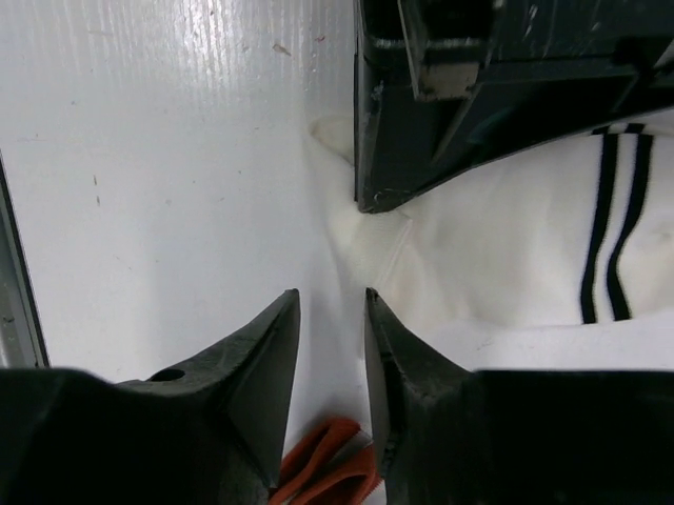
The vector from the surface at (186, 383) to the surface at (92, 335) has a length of 13.8 centimeters.
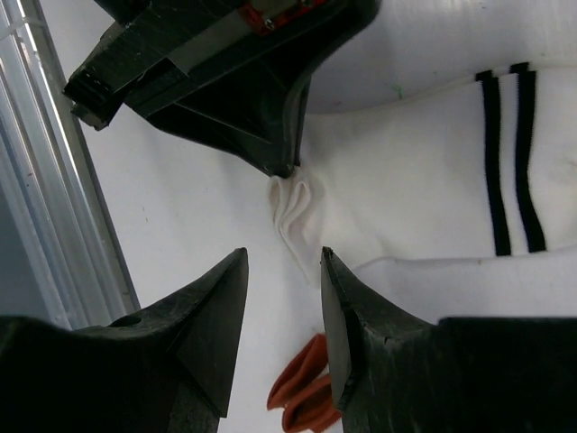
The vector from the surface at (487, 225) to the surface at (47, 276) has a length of 33.2 centimeters.
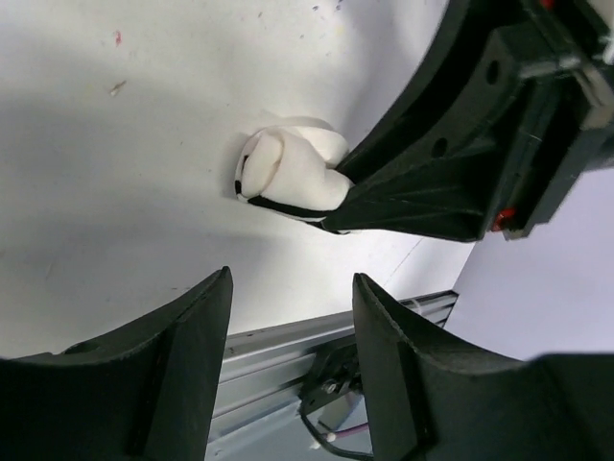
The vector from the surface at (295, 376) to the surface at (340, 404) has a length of 12.7 centimeters.
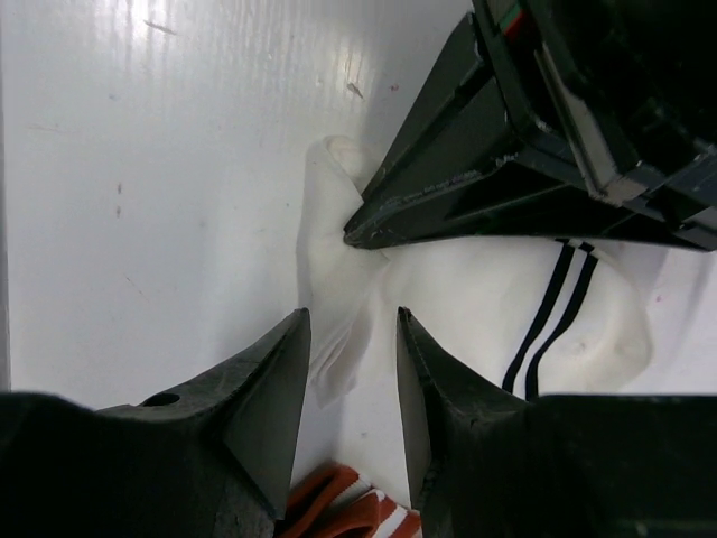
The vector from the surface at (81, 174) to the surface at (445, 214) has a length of 12.1 centimeters.
